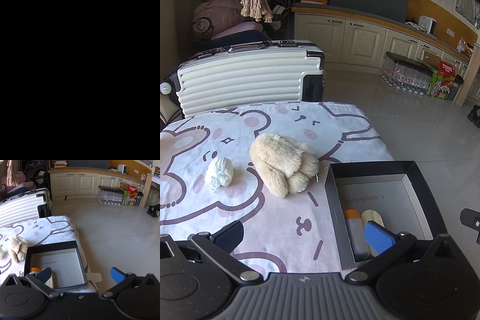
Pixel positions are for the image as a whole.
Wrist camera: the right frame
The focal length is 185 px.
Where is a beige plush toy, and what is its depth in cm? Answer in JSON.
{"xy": [285, 163], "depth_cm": 34.0}
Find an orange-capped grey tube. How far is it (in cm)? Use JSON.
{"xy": [354, 229], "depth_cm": 28.6}
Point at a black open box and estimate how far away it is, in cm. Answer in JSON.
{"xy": [425, 187], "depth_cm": 32.0}
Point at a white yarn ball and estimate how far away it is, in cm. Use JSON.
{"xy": [220, 172], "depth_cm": 34.4}
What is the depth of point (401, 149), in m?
0.744
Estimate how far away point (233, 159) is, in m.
0.419
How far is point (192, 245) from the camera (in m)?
0.080
